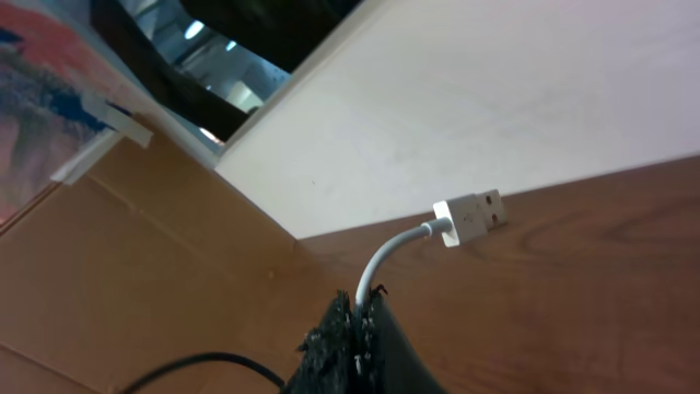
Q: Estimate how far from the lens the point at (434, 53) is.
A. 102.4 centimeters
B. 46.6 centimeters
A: B. 46.6 centimeters
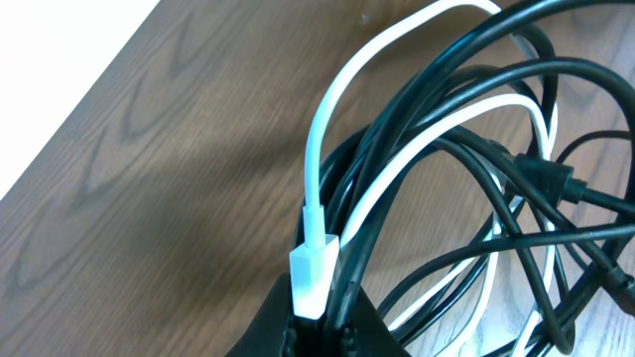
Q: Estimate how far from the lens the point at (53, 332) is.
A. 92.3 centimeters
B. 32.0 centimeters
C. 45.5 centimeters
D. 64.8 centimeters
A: B. 32.0 centimeters
